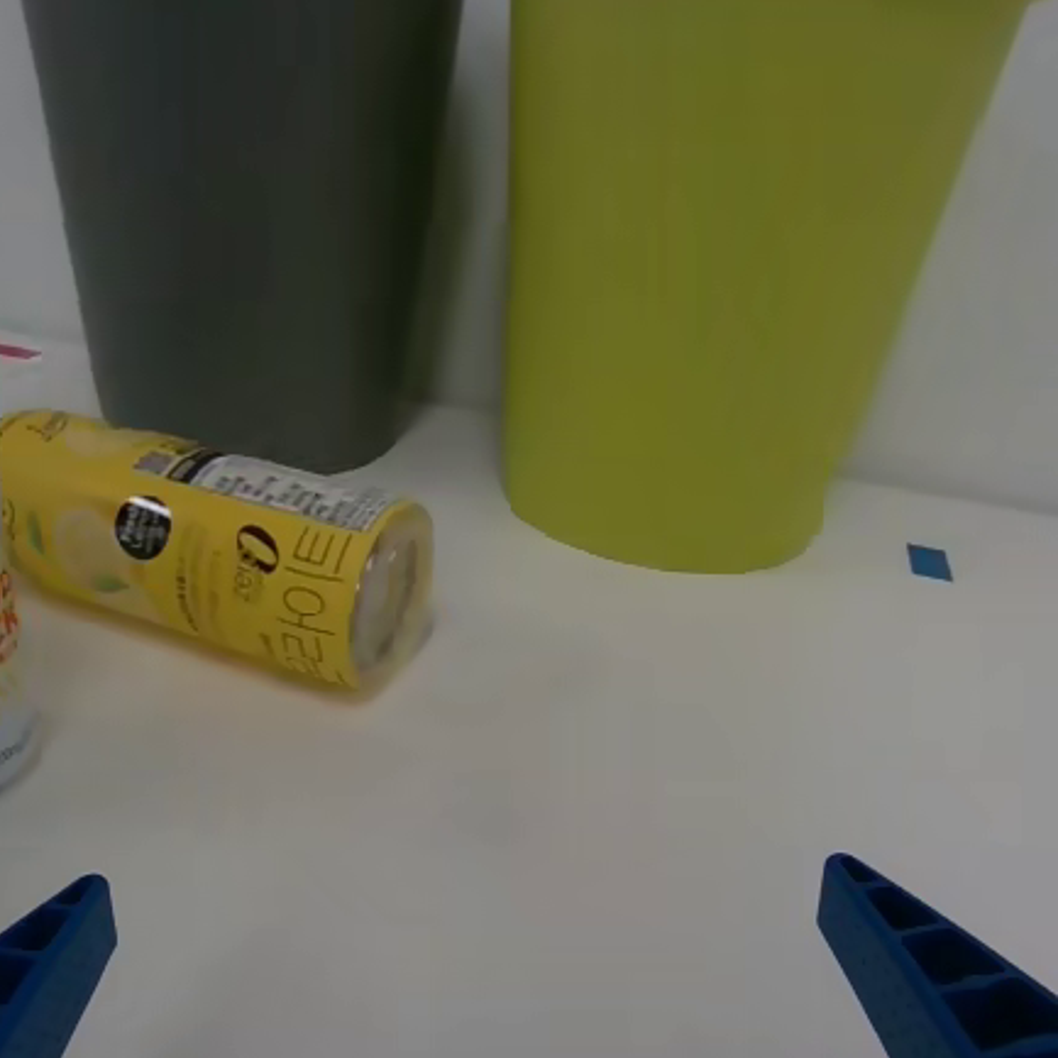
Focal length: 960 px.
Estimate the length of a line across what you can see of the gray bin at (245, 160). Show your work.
True size ≈ 16.8 cm
Edge pixels: (52, 152), (428, 211)
Apparent size = √((428 - 52)² + (211 - 152)²) = 381 px
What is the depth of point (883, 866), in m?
0.27
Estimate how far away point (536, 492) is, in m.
0.44
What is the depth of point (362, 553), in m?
0.29
